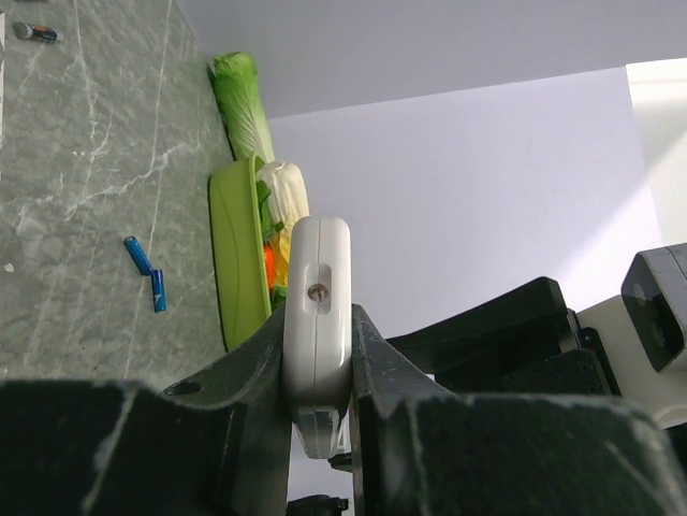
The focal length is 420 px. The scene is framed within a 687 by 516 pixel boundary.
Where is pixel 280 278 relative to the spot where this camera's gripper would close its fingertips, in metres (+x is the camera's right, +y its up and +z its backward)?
(-0.091, -0.011, -0.515)

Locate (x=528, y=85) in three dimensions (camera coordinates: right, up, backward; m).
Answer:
(0.418, 0.392, -0.934)

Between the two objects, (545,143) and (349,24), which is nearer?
(349,24)

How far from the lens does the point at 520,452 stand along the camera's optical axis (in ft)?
0.103

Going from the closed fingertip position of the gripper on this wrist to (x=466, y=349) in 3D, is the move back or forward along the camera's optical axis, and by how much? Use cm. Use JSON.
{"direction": "forward", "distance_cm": 7.5}

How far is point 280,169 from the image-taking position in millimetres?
621

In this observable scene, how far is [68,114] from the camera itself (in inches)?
13.13

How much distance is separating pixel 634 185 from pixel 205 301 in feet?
2.920

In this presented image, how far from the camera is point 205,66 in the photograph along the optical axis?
72.5cm

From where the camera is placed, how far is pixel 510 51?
0.844 m

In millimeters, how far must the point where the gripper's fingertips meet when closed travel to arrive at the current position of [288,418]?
59

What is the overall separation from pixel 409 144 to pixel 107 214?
2.296 feet

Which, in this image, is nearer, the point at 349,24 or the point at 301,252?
the point at 301,252

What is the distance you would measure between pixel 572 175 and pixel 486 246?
24.6 centimetres

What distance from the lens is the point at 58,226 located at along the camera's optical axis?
0.996 ft

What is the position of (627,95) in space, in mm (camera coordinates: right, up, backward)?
(630, 365, -917)

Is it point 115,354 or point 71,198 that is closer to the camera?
point 71,198

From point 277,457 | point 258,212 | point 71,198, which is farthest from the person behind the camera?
point 258,212

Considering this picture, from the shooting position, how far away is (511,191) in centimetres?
89.4

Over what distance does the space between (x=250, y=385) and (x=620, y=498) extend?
6.0cm

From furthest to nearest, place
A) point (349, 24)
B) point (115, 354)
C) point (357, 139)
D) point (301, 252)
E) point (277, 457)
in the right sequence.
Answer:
point (357, 139) > point (349, 24) > point (115, 354) > point (301, 252) > point (277, 457)

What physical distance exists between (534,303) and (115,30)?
47.3cm

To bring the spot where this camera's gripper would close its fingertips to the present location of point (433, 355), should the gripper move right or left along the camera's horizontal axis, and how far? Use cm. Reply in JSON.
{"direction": "right", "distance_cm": 5.5}

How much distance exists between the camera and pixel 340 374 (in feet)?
0.333

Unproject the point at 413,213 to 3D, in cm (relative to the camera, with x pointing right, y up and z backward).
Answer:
(15.3, 10.1, -89.9)

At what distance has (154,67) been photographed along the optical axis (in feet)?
1.677

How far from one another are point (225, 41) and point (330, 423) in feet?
2.551
